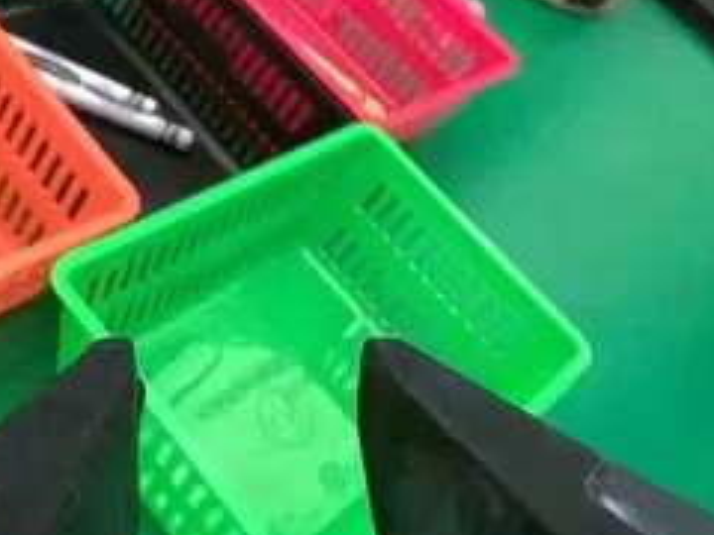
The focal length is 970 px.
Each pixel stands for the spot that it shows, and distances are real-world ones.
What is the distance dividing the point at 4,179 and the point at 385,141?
0.136 meters

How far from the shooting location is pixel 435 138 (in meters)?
0.474

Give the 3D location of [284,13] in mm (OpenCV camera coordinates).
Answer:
(-36, -124, 466)

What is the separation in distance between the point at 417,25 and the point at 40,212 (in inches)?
8.96

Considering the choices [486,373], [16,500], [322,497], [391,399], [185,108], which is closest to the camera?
[16,500]

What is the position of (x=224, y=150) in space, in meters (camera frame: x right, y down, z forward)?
(-0.054, -0.048, 0.388)

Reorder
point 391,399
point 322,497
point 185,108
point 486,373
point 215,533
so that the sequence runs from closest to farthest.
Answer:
point 391,399, point 215,533, point 322,497, point 486,373, point 185,108

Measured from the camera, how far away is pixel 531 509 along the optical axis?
72 mm

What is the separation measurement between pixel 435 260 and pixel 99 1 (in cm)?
18.1

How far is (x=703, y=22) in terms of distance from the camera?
696 millimetres

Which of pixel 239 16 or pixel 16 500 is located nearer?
pixel 16 500

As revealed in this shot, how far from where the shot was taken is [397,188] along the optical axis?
1.169ft

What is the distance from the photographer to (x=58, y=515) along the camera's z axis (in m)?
0.065

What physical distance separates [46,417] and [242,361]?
10.01 inches

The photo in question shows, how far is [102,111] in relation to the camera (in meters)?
0.361

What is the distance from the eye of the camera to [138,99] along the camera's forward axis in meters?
0.369

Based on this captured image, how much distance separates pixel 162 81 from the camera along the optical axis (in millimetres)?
394

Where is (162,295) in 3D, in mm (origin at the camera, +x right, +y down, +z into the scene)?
(-64, 9, 312)

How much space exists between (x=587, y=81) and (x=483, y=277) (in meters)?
0.265

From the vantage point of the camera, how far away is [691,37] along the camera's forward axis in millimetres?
680

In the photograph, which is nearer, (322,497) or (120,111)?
(322,497)

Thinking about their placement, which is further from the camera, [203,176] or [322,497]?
[203,176]

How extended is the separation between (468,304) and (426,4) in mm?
166
